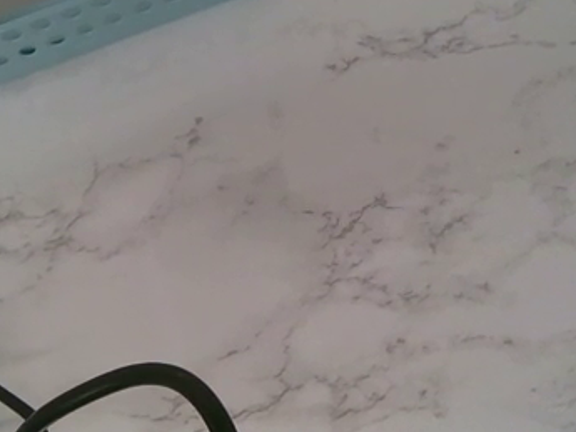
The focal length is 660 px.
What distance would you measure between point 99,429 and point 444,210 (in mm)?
175

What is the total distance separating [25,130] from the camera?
0.32 meters

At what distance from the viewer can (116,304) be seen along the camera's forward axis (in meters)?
0.29

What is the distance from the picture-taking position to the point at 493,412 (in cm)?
26.3

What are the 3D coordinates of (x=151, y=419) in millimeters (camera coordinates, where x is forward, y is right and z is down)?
(275, -58, 87)

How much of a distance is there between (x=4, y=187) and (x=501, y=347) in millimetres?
236

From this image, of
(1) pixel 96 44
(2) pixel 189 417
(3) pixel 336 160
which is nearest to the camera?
(2) pixel 189 417

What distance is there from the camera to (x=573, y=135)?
0.949 ft

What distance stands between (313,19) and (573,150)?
0.428 feet

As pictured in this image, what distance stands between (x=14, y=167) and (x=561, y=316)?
0.25 metres

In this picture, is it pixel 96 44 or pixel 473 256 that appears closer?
pixel 473 256

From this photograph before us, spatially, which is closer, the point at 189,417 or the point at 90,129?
the point at 189,417

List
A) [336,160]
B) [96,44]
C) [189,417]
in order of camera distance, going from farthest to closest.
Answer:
[96,44] → [336,160] → [189,417]

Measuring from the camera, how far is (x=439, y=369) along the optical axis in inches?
10.61

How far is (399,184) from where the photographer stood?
0.29 meters

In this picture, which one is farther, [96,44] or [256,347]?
[96,44]

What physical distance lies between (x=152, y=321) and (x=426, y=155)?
0.14 metres

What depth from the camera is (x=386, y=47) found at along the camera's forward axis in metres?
0.31

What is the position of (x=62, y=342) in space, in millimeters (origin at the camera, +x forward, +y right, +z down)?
(288, -101, 57)

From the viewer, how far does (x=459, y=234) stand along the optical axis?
11.15 inches

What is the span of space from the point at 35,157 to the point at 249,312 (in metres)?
0.13

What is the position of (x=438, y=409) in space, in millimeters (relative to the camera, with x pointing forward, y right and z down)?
(266, 59, 77)

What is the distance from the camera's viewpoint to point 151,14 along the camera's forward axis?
0.31 metres
